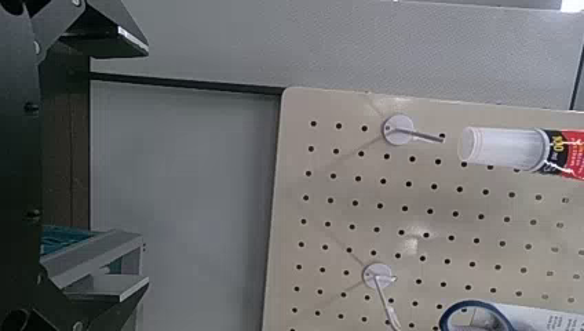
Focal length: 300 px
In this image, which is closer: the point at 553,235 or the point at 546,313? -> The point at 546,313
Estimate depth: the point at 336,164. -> 34.6 centimeters
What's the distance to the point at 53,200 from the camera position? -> 35.4 centimeters
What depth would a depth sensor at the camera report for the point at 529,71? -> 34.6 centimeters
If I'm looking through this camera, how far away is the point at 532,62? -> 34.5 centimeters
